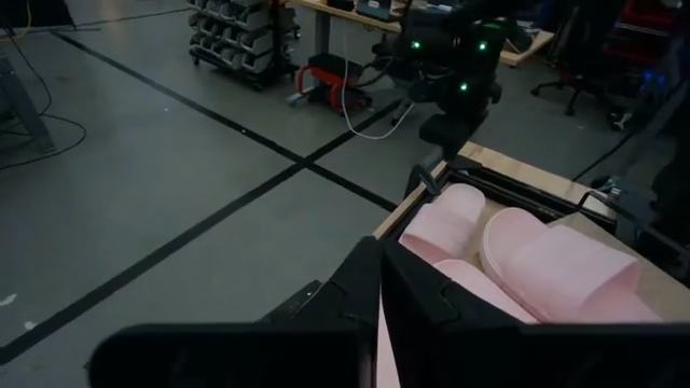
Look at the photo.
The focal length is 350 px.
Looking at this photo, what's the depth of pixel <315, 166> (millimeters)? Its depth is about 2216 mm.
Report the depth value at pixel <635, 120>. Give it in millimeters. It's 2649 mm away.
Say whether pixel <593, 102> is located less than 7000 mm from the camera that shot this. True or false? True.
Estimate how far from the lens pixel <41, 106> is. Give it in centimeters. I'd estimate 249.8 cm.
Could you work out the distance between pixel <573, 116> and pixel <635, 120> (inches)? ~16.9 in
